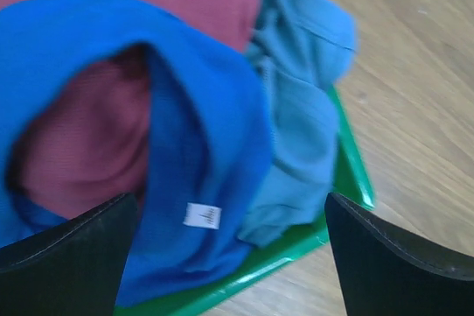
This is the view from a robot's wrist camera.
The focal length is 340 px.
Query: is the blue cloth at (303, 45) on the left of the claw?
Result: no
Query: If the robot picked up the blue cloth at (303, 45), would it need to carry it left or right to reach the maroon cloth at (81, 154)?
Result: left
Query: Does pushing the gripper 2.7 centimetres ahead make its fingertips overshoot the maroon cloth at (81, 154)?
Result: yes
